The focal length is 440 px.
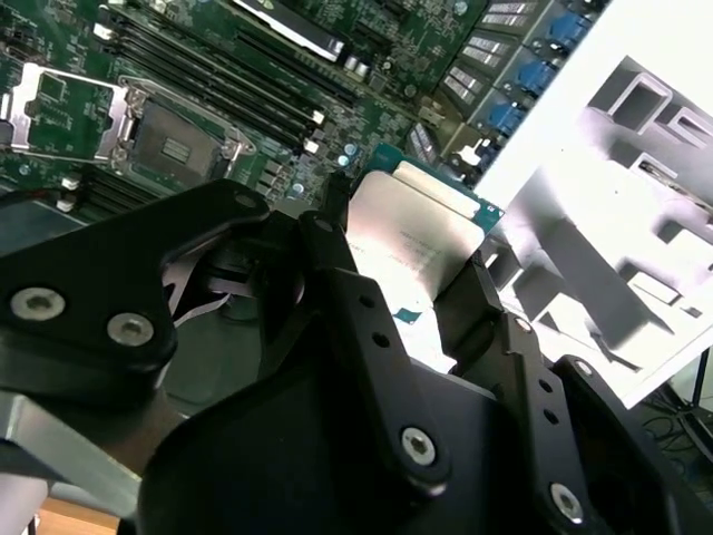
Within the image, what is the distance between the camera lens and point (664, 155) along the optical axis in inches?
13.18

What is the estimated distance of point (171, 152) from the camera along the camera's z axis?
32.5 cm

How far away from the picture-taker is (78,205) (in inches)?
13.41

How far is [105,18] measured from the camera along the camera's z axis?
26.9 centimetres

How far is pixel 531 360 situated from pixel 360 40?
255mm

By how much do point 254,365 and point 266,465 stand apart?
274 mm

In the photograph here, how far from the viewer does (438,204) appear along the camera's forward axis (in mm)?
142

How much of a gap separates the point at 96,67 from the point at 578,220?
38.2 centimetres

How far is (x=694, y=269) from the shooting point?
1.265ft

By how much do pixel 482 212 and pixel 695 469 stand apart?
2334 millimetres

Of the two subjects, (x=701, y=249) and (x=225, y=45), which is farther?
(x=701, y=249)

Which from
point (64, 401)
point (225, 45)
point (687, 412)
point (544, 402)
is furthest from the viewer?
point (687, 412)

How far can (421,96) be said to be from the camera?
0.988ft

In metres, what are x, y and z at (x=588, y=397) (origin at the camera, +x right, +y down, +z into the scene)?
(0.055, 0.031, 0.104)

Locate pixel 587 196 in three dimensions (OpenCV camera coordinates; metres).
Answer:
(0.188, -0.055, 0.354)

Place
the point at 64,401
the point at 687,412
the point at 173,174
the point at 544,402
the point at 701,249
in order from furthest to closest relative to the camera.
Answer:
the point at 687,412, the point at 701,249, the point at 173,174, the point at 544,402, the point at 64,401

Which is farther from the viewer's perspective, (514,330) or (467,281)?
(467,281)

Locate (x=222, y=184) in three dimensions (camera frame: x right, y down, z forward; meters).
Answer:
(-0.034, -0.020, 0.111)

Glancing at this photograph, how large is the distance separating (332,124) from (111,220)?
249mm

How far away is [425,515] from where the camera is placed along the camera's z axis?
2.41 inches

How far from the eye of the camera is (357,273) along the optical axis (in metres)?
0.098

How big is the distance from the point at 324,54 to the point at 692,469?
2.342 m

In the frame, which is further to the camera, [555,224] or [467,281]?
[555,224]
